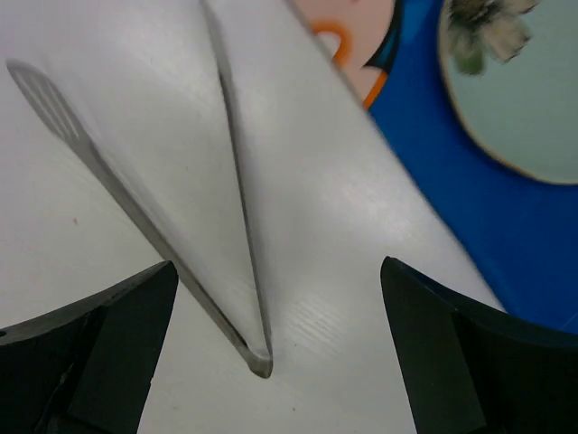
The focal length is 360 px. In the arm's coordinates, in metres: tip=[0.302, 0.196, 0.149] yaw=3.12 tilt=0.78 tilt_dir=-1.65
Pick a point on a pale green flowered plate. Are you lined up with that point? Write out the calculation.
Pale green flowered plate: pixel (508, 51)
Where the gripper would land if it went straight down: (276, 229)
Gap right in the picture ≈ 0.167 m
Gap up in the picture ≈ 0.126 m
Picture right, in the arm's axes = (cos(yaw), sin(yaw)) = (cos(3.12), sin(3.12)) = (-1.000, 0.022)
Picture up, in the arm's axes = (-sin(yaw), cos(yaw)) = (-0.022, -1.000)
Move = gap right * picture right + gap up * picture up = 0.167 * (-1.000, 0.022) + 0.126 * (-0.022, -1.000) = (-0.170, -0.122) m
Goal = tip + move = (0.302, 0.196) + (-0.170, -0.122) = (0.132, 0.074) m
Length of the move = sqrt((-0.170)^2 + (-0.122)^2) = 0.209 m
Lined up (within 0.02 m)? 0.209 >= 0.02, so no
